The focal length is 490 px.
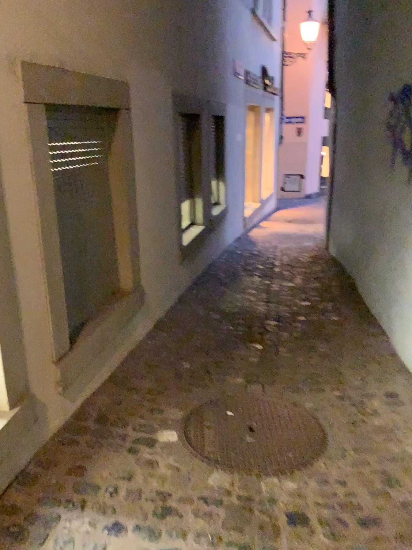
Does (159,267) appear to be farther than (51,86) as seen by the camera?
Yes

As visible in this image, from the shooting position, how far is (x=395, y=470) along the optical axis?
2.08m

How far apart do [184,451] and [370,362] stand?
1.49 meters

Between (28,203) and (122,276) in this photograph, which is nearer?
(28,203)

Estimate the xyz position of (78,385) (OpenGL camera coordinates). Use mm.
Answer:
(-650, -561, -2509)

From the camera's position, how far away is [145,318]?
11.9 ft

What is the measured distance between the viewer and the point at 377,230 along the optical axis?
3998mm

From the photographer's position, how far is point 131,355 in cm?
321

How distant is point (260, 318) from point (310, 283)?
1.19 metres

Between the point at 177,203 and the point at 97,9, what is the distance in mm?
1935

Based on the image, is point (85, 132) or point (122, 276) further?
point (122, 276)

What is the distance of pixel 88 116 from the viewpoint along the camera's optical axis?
8.92 feet

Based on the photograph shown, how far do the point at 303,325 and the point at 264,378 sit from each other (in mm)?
980

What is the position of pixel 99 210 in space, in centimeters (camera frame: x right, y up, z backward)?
(-64, 39, -293)

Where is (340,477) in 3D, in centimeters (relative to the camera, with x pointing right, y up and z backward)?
(56, -84, -206)

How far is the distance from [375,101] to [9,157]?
339 cm

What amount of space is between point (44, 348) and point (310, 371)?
1.65 metres

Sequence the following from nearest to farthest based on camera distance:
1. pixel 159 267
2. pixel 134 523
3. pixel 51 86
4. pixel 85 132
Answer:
1. pixel 134 523
2. pixel 51 86
3. pixel 85 132
4. pixel 159 267

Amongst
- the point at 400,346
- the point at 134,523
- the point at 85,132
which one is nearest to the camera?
the point at 134,523

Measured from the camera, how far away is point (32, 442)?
80.9 inches

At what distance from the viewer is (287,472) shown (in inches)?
82.7

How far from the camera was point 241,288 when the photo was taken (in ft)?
16.0

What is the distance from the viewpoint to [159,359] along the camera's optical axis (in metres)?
3.17
